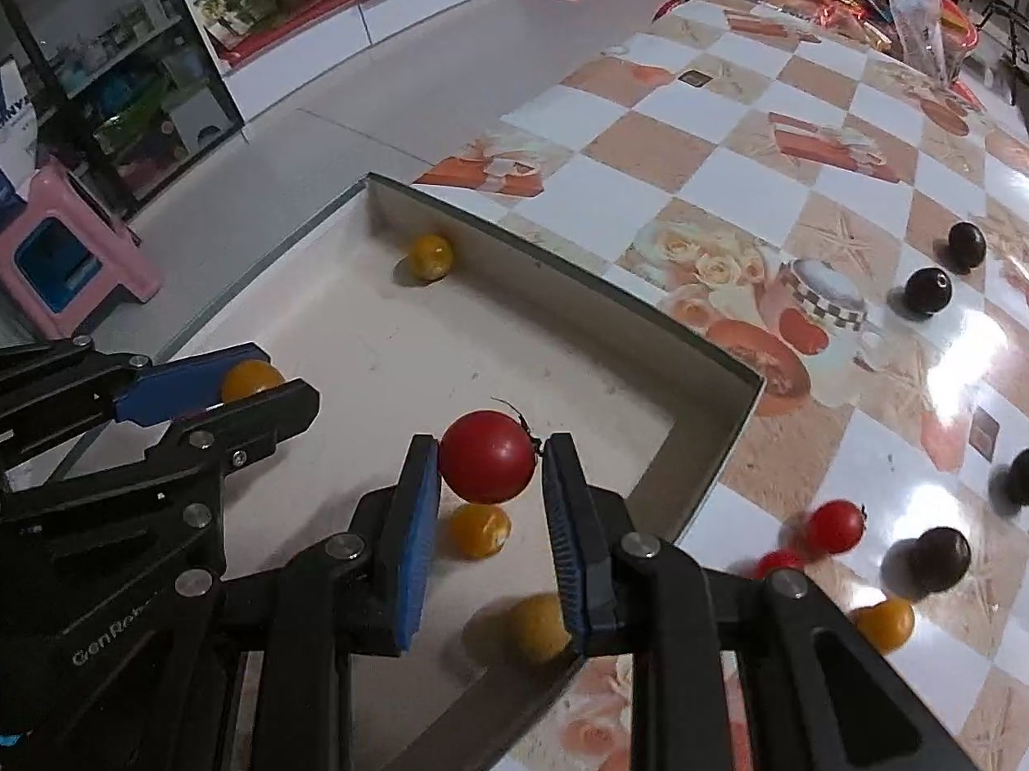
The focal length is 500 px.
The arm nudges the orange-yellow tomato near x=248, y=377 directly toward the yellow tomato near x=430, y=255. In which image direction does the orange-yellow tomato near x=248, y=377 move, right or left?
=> right
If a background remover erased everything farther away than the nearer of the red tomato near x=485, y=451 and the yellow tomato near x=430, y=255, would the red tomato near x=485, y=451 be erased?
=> no
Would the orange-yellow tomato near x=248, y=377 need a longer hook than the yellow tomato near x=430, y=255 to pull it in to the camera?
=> no
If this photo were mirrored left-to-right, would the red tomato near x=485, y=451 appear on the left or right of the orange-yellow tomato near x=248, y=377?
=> left
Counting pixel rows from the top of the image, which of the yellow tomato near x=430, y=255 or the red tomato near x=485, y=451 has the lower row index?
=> the yellow tomato
